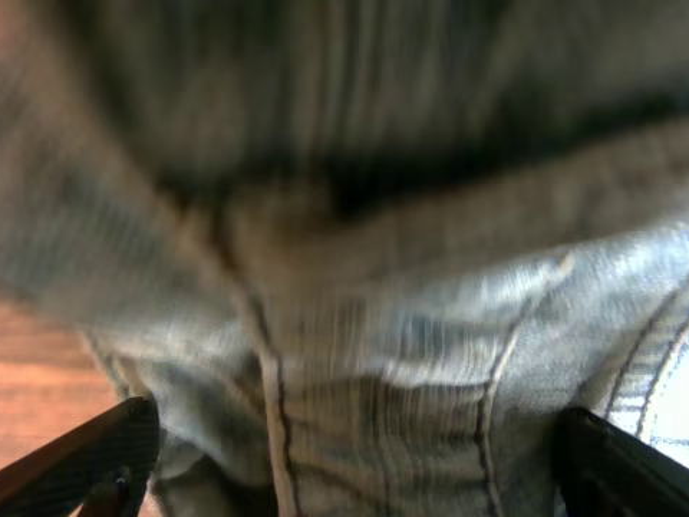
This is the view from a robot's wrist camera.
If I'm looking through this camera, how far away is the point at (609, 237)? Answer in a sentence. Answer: The depth of the point at (609, 237) is 0.097 m.
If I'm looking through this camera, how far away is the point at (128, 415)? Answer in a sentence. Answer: The depth of the point at (128, 415) is 0.085 m.
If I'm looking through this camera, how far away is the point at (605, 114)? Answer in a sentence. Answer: The depth of the point at (605, 114) is 0.094 m.
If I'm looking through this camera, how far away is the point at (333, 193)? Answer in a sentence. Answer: The depth of the point at (333, 193) is 0.104 m.
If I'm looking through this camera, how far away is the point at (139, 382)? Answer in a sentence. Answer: The depth of the point at (139, 382) is 0.121 m.
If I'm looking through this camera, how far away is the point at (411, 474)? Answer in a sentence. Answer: The depth of the point at (411, 474) is 0.110 m.
